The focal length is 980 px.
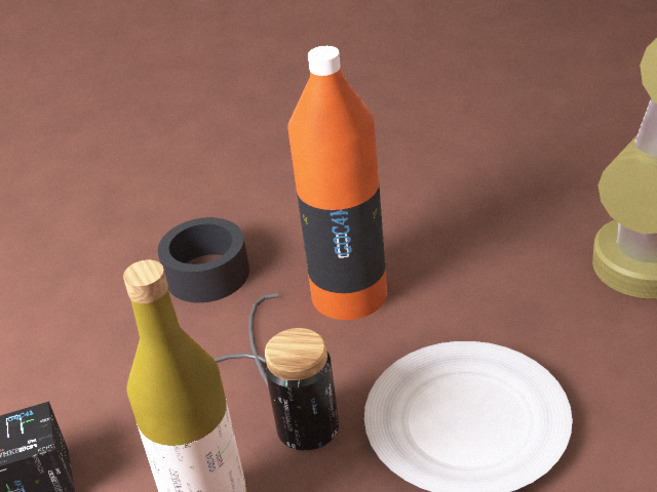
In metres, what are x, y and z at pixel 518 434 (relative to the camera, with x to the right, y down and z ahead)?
(0.184, 0.182, 0.953)

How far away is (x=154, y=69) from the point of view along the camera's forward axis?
1.624 m

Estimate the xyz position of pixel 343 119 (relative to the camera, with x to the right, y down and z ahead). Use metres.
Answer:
(0.015, -0.124, 0.960)

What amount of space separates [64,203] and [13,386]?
343 mm

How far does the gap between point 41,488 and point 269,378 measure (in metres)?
0.239

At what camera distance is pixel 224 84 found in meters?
1.561

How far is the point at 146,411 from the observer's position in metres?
0.772

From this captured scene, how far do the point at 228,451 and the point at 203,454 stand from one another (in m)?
0.031

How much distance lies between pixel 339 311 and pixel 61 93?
73.4 cm

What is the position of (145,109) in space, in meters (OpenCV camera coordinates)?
(-0.284, -0.213, 1.523)

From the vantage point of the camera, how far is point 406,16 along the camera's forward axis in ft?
5.531

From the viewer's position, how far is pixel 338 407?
100.6cm

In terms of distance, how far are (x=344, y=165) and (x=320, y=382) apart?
0.219 m

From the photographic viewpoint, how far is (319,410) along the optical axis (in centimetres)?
93.0

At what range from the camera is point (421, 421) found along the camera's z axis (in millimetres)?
976

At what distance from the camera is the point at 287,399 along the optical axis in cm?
91.5

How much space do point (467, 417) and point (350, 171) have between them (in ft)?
0.888

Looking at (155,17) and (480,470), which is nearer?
(480,470)

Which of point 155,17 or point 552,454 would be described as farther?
point 155,17

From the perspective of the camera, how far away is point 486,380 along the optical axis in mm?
1011
